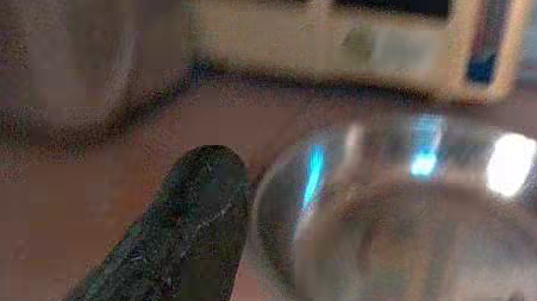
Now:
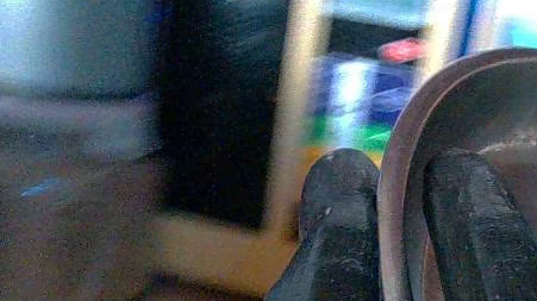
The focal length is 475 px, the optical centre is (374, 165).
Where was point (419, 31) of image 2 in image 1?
out of view
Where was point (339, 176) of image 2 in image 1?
on the gripper
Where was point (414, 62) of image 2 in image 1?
out of view
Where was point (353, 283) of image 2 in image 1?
on the gripper
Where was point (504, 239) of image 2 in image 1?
on the gripper
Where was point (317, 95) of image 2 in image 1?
out of view
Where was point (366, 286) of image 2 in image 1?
on the gripper
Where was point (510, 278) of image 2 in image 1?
on the gripper
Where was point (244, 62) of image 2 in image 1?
out of view
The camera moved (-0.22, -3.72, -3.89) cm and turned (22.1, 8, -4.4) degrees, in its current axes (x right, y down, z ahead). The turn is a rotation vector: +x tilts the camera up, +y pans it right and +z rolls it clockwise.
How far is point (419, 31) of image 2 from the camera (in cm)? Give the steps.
Same point in image 1: out of view, so can't triangulate
Depth ~ 31.0 cm
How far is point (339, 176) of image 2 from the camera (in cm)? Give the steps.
Same point in image 1: it moves with the camera, so can't triangulate
Depth ~ 9.0 cm
